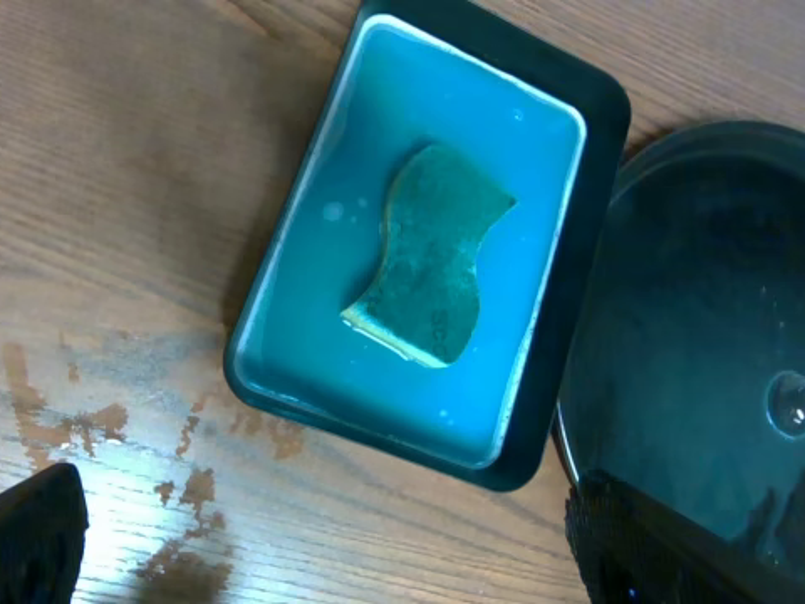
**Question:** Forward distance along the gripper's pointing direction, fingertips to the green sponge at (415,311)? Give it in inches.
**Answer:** The gripper's remaining advance to be level with the green sponge at (415,311) is 8.0 in.

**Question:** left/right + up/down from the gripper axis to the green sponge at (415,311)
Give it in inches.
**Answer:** To center the green sponge at (415,311) on the tool axis, the gripper moves 1.9 in to the right and 2.6 in down.

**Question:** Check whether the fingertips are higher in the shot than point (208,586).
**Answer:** Yes.

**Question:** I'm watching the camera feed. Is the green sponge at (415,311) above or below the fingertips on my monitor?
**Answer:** The green sponge at (415,311) appears above the fingertips in the camera image.

